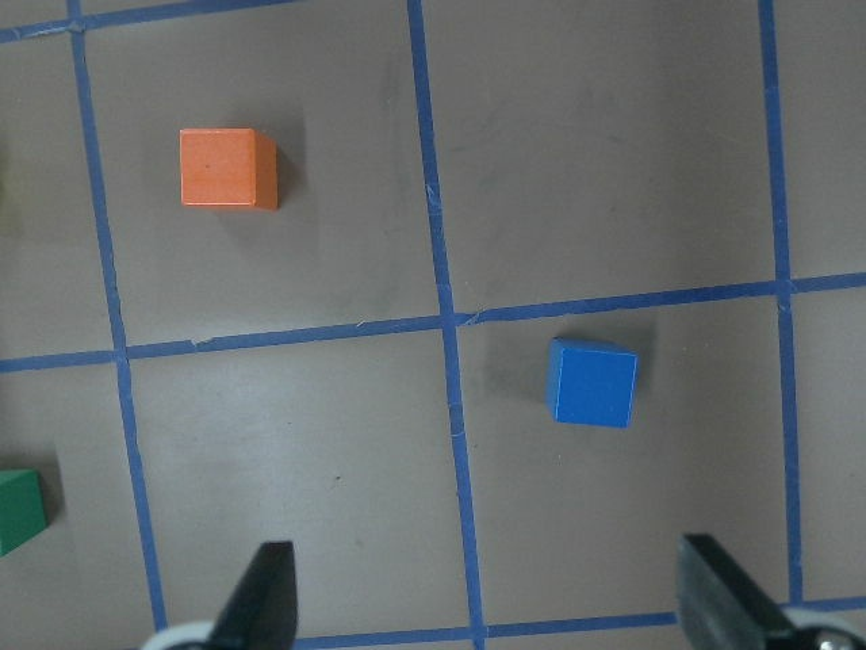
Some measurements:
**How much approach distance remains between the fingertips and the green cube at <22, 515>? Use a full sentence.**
Along where the gripper points, the separation between its tips and the green cube at <22, 515> is 28.8 centimeters.

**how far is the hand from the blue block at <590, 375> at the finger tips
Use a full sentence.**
The straight-line distance between the gripper tips and the blue block at <590, 375> is 25.6 centimeters.

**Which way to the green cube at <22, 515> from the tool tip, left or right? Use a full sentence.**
Compared with the jaws, the green cube at <22, 515> is off to the left.

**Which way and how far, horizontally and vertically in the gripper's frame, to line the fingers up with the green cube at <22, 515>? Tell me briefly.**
Move the gripper 31.7 centimeters left and 11.5 centimeters down.

